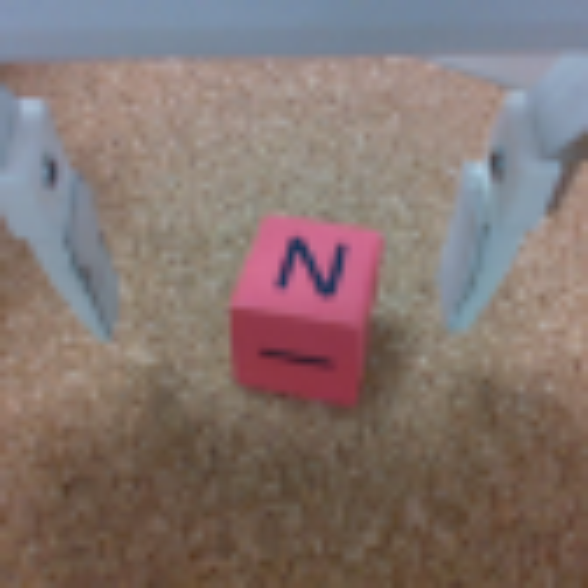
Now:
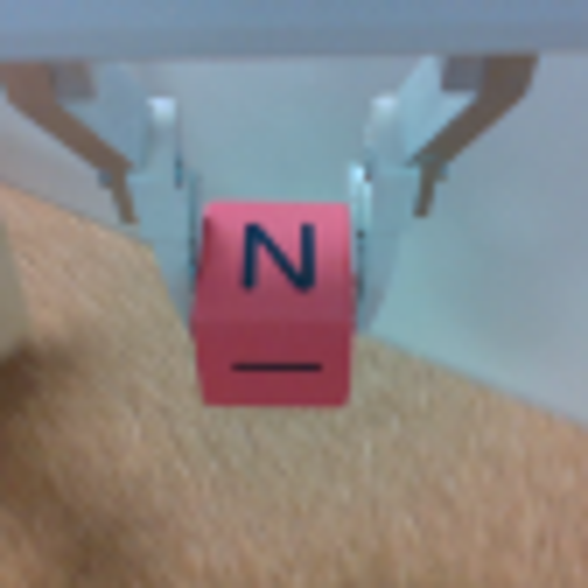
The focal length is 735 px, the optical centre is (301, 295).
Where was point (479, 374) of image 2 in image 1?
[506, 82]
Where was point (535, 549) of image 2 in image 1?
[550, 240]
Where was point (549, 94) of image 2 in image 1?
out of view
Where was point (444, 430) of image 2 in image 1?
[455, 130]
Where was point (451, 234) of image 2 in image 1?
out of view
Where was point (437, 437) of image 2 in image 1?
[446, 136]
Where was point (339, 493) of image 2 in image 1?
[321, 180]
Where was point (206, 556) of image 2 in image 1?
[158, 227]
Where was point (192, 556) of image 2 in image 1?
[142, 226]
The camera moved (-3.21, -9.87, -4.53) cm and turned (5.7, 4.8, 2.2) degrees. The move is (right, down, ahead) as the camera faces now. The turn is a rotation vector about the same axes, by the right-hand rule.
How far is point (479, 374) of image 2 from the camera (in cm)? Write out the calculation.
Same point in image 1: (506, 82)
Lens distortion: small
Corrected for the turn = (506, 82) rotated by (-5.7, -4.8, -2.2) degrees = (430, 156)
Parallax in y = 156 − 374 = -218 px
Pixels from centre = 156 − 295 = -139 px
Depth = (focal length × move down − pixels from centre × move ahead) ÷ parallax = (735 × (-9.87) − (-139) × (-4.53)) ÷ (-218) = (-7254.45 − 629.67) ÷ (-218) = -7884.12 ÷ (-218) = 36.2 cm
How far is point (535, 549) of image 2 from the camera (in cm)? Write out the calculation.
Same point in image 1: (550, 240)
Lens distortion: small
Corrected for the turn = (550, 240) rotated by (-5.7, -4.8, -2.2) degrees = (482, 306)
Parallax in y = 306 − 549 = -243 px
Pixels from centre = 306 − 295 = 11 px
Depth = (focal length × move down − pixels from centre × move ahead) ÷ parallax = (735 × (-9.87) − 11 × (-4.53)) ÷ (-243) = (-7254.45 − (-49.83)) ÷ (-243) = -7204.62 ÷ (-243) = 29.6 cm
